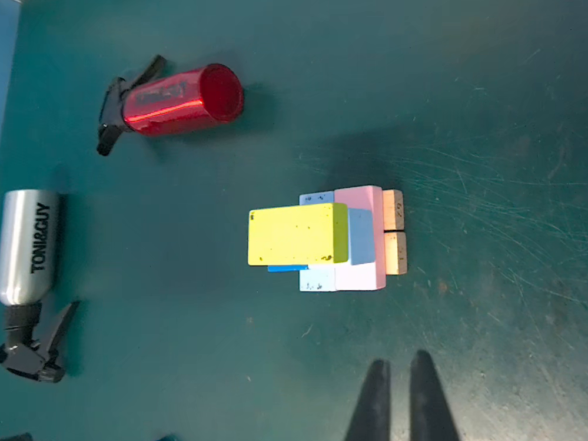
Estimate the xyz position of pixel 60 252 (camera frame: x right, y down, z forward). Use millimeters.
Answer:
(-256, 26, 544)

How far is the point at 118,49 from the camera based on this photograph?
508 millimetres

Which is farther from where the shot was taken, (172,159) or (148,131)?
(172,159)

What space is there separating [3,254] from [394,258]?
44.3cm

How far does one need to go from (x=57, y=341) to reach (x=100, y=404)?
8.6cm

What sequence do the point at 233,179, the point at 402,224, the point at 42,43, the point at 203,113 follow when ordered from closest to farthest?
the point at 402,224 → the point at 203,113 → the point at 233,179 → the point at 42,43

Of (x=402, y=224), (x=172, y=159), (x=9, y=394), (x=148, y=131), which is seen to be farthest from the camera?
(x=9, y=394)

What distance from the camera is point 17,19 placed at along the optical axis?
69.5cm

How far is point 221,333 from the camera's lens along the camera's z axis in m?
0.370

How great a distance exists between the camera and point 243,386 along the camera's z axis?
351mm

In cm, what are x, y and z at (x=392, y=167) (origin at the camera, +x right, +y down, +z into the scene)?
(7.0, -3.5, 27.1)

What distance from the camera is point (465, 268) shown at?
0.237 metres

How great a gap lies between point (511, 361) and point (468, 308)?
3.5cm

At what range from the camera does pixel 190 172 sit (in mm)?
408

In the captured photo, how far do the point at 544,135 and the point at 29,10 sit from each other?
763 mm

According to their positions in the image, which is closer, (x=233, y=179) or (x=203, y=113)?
(x=203, y=113)

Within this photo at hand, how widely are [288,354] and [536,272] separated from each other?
18.9 cm

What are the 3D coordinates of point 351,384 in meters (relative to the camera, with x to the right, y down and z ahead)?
(0.042, 0.102, 0.288)

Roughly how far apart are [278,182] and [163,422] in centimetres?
22.0

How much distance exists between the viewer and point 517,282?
0.217 meters

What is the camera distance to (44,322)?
546 mm

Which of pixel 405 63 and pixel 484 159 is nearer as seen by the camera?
pixel 484 159

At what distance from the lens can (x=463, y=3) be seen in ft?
0.782
